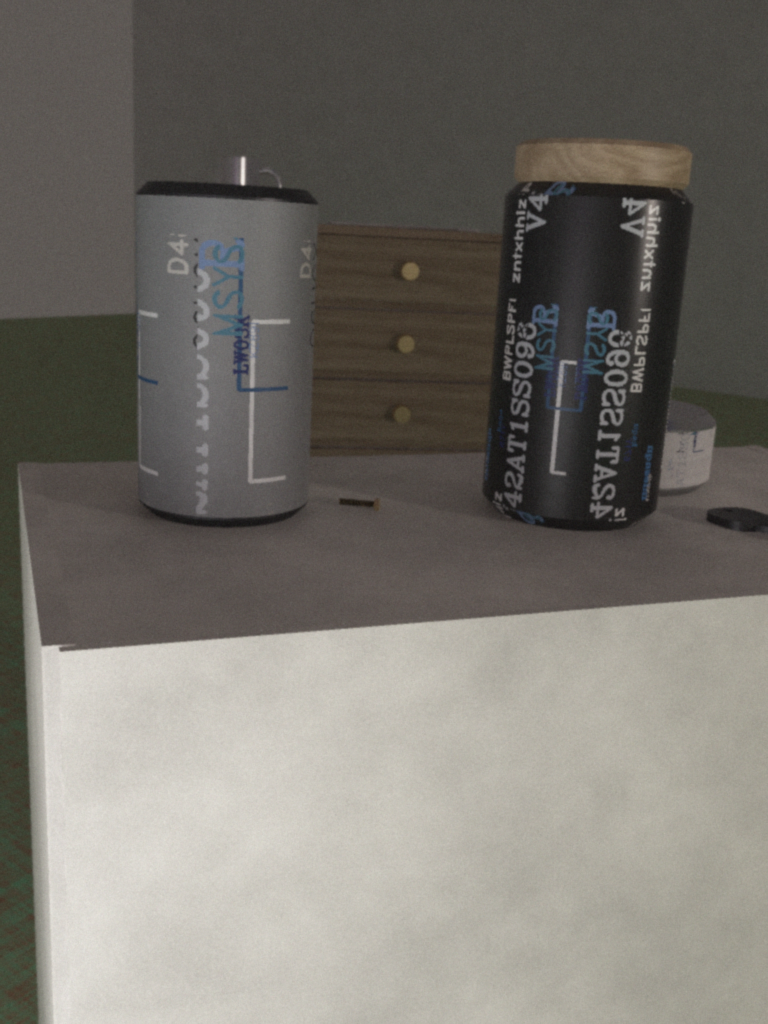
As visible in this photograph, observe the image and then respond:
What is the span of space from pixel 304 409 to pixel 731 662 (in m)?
0.177

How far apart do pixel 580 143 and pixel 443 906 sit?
0.265 metres

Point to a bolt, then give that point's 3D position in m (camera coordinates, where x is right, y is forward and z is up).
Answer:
[361,503], at (-0.009, 0.432, 0.003)

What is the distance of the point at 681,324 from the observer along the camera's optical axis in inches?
155.87

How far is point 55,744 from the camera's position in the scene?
28.8 centimetres

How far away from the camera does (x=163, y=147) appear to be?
17.709 feet

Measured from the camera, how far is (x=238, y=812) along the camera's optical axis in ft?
1.012

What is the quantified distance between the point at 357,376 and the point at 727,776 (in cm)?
125.8

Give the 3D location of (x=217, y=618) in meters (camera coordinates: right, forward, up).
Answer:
(-0.048, 0.307, -0.031)

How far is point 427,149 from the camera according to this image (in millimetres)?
4477

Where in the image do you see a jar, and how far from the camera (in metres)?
[586,331], 0.393 metres

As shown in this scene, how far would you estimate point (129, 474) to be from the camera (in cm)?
46.9

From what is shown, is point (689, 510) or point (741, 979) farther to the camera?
point (689, 510)

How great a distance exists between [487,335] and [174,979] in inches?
52.94

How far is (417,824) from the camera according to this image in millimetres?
331

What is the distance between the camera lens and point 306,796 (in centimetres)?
31.5

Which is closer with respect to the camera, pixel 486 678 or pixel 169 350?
pixel 486 678

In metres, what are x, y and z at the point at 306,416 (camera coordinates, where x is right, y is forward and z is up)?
(-0.029, 0.406, 0.036)

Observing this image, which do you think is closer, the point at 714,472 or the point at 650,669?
the point at 650,669
